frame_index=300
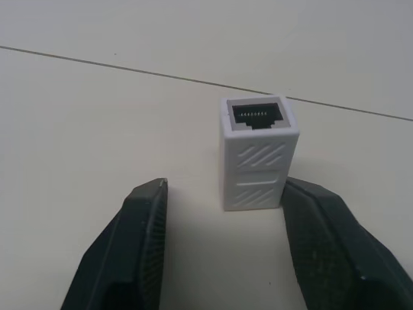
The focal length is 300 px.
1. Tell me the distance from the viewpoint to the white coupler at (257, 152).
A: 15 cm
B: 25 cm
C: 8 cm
C: 8 cm
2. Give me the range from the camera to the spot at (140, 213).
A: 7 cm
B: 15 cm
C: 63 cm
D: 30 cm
A: 7 cm
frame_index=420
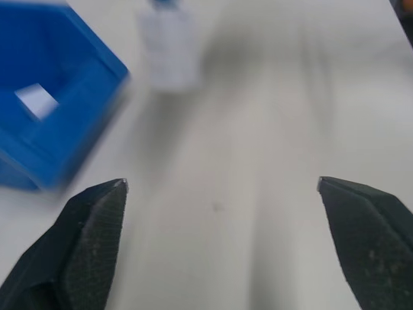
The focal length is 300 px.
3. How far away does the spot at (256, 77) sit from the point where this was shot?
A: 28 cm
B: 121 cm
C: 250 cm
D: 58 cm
A: 28 cm
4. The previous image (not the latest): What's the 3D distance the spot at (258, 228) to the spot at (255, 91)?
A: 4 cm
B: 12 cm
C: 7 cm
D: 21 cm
C: 7 cm
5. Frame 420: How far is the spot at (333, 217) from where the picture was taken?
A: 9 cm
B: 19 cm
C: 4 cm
A: 9 cm
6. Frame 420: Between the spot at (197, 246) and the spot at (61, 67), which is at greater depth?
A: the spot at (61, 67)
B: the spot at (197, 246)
A: the spot at (61, 67)
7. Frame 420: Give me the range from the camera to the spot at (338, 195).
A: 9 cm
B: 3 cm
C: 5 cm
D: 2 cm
A: 9 cm
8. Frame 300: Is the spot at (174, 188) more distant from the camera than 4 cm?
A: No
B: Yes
B: Yes
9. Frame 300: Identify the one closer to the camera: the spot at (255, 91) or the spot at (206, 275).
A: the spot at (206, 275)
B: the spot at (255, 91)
A: the spot at (206, 275)
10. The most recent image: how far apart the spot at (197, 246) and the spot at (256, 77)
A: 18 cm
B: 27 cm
A: 18 cm
